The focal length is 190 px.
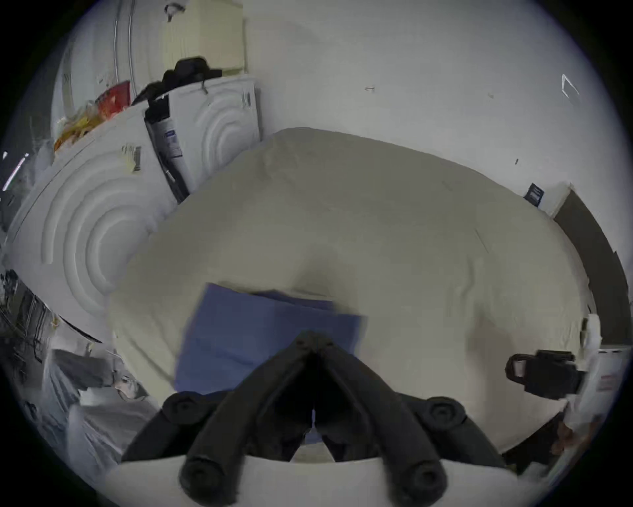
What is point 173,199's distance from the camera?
512 mm

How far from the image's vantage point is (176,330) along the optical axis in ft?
0.751

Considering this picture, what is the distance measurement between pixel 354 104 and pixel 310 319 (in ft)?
3.382

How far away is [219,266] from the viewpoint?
30.9 centimetres

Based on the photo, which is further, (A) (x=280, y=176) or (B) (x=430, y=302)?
(A) (x=280, y=176)

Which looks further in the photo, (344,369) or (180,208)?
(180,208)

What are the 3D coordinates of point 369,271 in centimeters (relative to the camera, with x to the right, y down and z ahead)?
(8.9, 2.8, 30.7)

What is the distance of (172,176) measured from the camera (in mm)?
511

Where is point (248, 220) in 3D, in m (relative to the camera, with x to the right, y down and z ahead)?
(-0.147, -0.073, 0.384)

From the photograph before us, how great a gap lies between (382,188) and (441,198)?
0.195 metres

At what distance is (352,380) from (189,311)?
296 mm

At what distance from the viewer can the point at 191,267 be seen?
306 millimetres

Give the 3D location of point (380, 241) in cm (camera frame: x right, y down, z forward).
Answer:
(12.3, -2.5, 34.9)

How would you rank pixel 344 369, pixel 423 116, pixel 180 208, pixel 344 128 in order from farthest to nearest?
pixel 344 128 → pixel 423 116 → pixel 180 208 → pixel 344 369

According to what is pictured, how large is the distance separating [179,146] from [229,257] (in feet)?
1.660

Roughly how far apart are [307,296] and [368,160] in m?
0.543

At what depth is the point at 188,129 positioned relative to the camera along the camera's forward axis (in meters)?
0.459

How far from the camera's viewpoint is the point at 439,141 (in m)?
0.743

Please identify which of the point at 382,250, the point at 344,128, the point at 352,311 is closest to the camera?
the point at 352,311

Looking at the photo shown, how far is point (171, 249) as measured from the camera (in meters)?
0.335

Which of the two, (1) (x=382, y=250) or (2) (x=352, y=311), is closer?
(2) (x=352, y=311)

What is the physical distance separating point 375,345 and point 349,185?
39.5 cm

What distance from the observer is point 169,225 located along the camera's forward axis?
0.383 m
